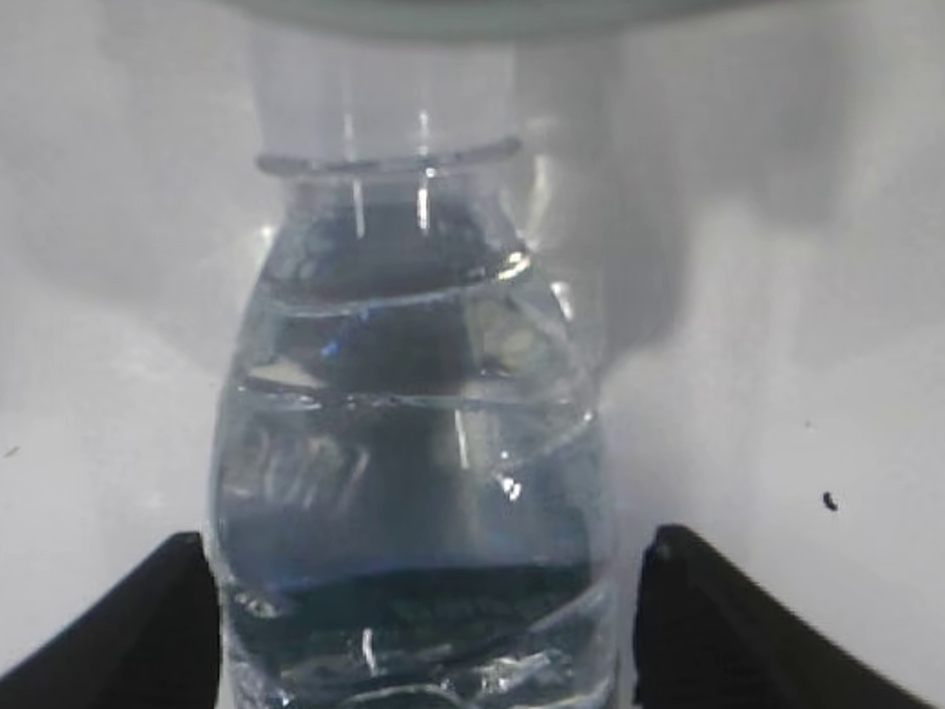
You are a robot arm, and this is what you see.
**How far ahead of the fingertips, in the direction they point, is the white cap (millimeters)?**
The approach depth from the fingertips to the white cap is about 45 mm.

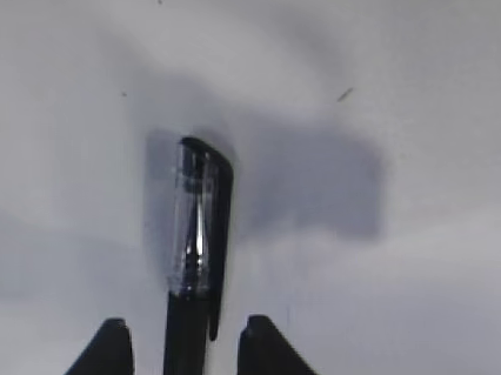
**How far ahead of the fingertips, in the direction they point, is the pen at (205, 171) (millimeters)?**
The approach depth from the fingertips to the pen is about 21 mm.

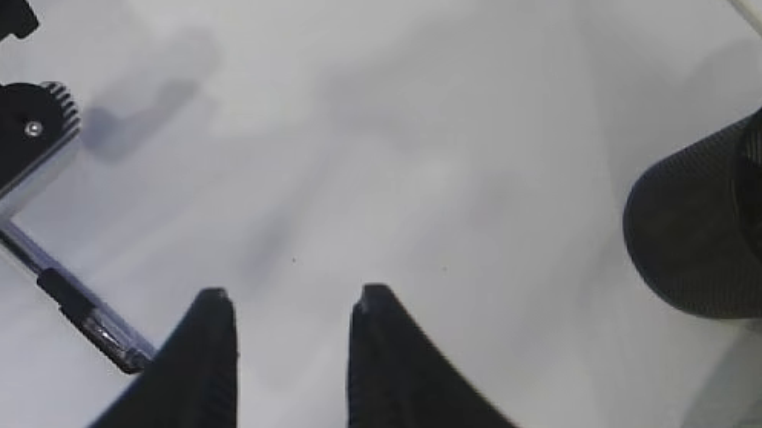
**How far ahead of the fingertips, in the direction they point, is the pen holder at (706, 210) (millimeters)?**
The approach depth from the fingertips to the pen holder at (706, 210) is about 145 mm.

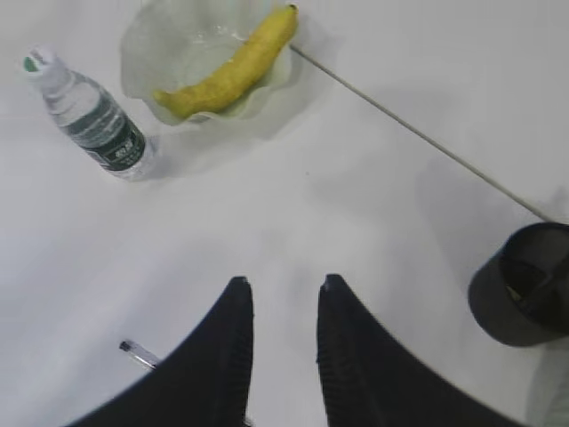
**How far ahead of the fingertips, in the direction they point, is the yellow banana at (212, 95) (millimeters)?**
The approach depth from the fingertips to the yellow banana is about 419 mm.

